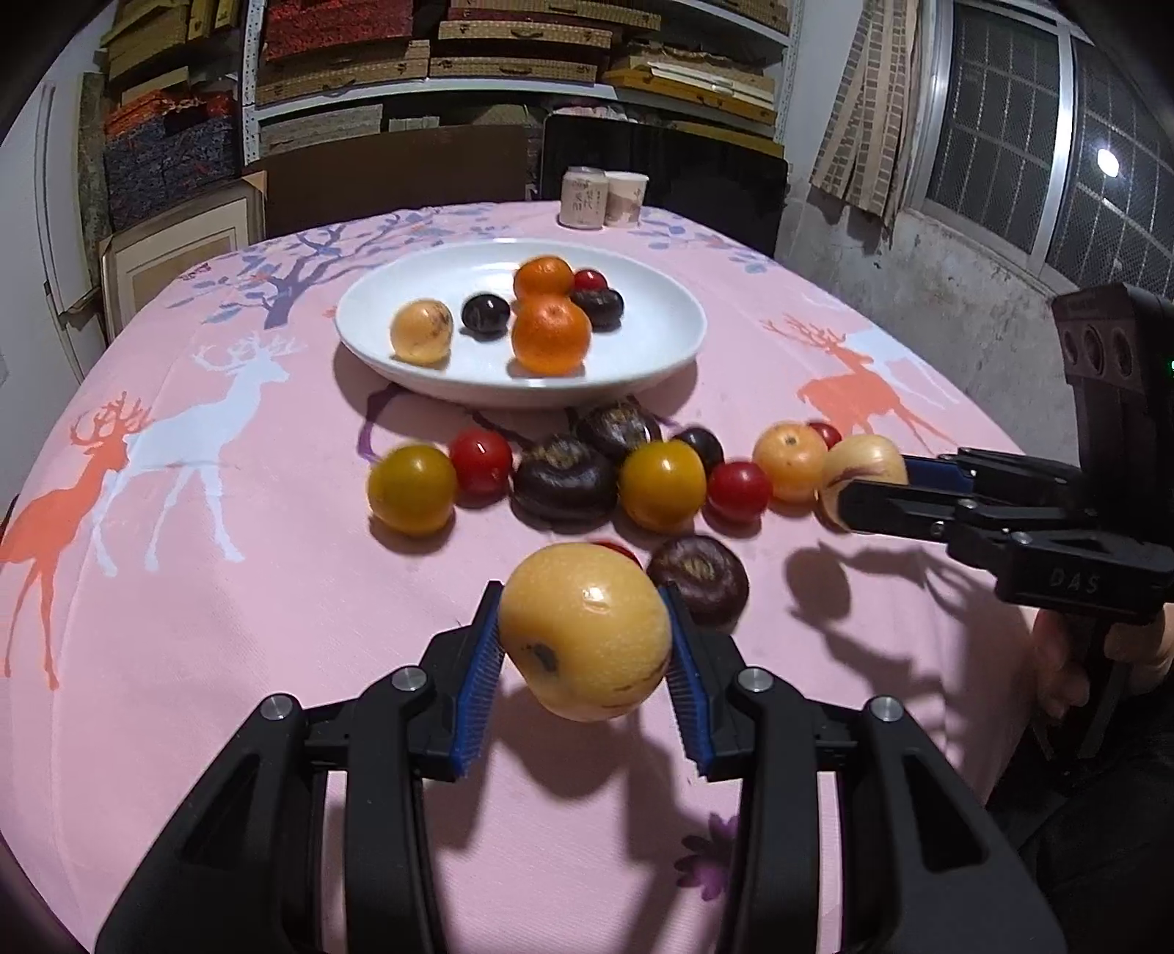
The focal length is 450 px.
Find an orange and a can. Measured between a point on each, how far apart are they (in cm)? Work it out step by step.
Orange: at (552, 329), depth ≈ 23.8 cm
Can: at (585, 187), depth ≈ 52.9 cm
Difference in the image plane ≈ 32.7 cm
Depth difference = 52.9 - 23.8 = 29.1 cm
Straight-line distance = sqrt(difference in the image plane^2 + depth difference^2) = sqrt(32.7^2 + 29.1^2) = 43.8 cm
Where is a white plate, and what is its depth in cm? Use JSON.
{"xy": [658, 339], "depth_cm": 31.0}
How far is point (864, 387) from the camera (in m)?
0.331
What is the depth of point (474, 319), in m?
0.279
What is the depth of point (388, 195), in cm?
107.6
